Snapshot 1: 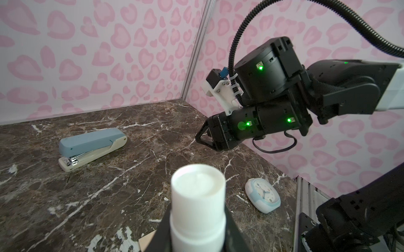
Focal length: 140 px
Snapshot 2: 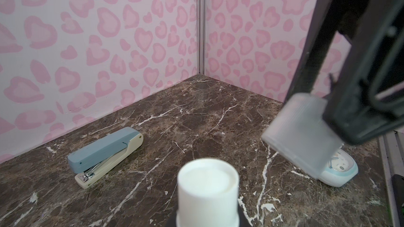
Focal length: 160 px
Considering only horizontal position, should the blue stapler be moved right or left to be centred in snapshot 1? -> right
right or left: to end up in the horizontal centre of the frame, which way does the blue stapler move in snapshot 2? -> right
